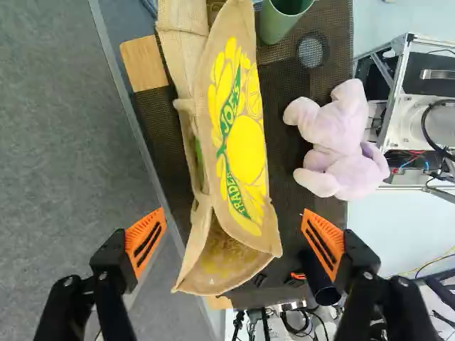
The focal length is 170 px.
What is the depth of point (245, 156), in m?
0.417
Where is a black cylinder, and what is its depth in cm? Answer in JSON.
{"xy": [324, 291], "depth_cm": 56.2}
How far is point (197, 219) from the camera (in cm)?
29.1
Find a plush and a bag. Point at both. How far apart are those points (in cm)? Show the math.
Plush: pixel (345, 167), depth ≈ 40.3 cm
Bag: pixel (226, 257), depth ≈ 37.4 cm
Difference across the image ≈ 34.5 cm
Depth difference = 40.3 - 37.4 = 2.9 cm
Distance = √(difference across the image² + depth difference²) = √(34.5² + 2.9²) = 34.6 cm
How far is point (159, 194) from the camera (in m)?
0.571
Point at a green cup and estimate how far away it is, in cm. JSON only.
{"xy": [280, 14], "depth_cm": 29.4}
